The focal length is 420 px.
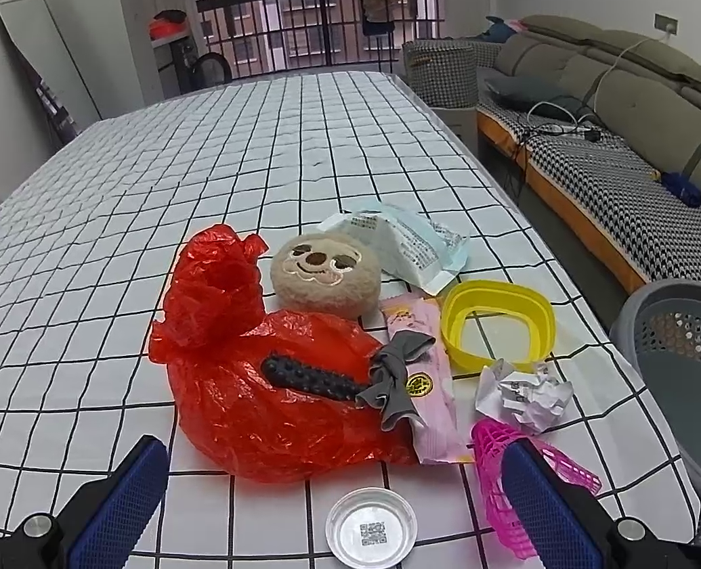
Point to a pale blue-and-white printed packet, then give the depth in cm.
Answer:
(402, 247), 28.3 cm

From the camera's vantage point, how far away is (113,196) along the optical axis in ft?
1.58

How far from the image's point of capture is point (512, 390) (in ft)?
0.63

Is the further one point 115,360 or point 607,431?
point 115,360

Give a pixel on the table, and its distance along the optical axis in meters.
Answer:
(268, 155), 0.519 meters

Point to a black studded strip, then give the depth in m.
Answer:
(312, 379), 0.181 m

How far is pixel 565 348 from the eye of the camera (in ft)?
0.78

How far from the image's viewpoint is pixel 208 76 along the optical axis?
293.7 cm

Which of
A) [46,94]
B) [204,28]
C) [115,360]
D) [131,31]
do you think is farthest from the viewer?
[204,28]

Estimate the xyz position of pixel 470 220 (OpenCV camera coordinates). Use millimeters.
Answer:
(109, -60, 365)

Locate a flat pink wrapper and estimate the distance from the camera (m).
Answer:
[426,385], 0.196 m

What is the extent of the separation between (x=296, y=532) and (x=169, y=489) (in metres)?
0.07

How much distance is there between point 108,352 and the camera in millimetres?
265

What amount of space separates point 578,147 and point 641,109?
472 mm

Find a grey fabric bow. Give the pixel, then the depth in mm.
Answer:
(395, 372), 193 mm

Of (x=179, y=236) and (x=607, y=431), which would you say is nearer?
(x=607, y=431)

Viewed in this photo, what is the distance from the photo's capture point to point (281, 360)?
0.18 metres

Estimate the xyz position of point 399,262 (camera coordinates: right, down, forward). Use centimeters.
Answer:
(3.3, -1.5, 28.3)

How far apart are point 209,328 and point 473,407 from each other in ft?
0.47

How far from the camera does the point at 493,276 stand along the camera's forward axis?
299mm

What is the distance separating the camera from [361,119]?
61.8 centimetres

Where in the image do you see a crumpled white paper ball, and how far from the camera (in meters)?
[521,396], 0.192 meters
